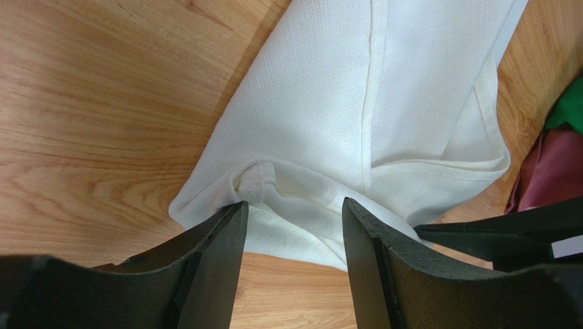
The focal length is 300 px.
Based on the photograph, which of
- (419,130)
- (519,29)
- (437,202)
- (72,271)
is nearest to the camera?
(72,271)

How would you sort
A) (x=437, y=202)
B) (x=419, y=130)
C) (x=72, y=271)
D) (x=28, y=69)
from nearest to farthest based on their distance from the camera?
(x=72, y=271), (x=28, y=69), (x=419, y=130), (x=437, y=202)

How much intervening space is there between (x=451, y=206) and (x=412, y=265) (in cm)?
19.2

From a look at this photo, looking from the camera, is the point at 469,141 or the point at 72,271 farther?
the point at 469,141

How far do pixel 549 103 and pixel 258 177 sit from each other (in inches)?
19.52

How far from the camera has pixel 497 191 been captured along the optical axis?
43.7cm

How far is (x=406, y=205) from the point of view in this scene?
229 millimetres

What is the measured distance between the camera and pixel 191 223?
14.0cm

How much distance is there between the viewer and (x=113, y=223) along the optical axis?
0.127m

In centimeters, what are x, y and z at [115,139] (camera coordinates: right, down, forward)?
(-7.1, -1.1, 11.6)

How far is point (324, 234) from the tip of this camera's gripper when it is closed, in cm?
4.2

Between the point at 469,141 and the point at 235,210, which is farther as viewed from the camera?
the point at 469,141

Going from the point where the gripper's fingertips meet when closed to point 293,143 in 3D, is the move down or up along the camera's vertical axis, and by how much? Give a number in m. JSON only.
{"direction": "up", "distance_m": 0.031}

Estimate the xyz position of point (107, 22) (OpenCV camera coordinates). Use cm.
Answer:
(-6.6, -5.0, 10.1)

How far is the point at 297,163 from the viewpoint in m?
0.168

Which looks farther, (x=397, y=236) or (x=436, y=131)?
(x=436, y=131)

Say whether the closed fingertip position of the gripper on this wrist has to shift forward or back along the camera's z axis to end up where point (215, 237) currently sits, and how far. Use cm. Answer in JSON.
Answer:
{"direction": "back", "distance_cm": 5.7}

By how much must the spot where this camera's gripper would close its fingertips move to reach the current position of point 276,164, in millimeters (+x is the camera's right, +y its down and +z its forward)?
(-9, -20, 8)

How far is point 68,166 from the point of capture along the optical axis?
0.360 ft

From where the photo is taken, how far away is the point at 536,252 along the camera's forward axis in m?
0.217

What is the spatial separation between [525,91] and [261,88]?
0.374m

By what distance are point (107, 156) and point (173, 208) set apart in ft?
0.120

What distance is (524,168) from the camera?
0.458 metres

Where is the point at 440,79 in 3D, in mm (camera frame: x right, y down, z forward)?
(96, -59, 197)

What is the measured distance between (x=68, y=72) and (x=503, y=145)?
262 mm

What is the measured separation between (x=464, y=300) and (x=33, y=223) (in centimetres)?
14.0

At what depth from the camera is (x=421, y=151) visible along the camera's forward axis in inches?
8.52
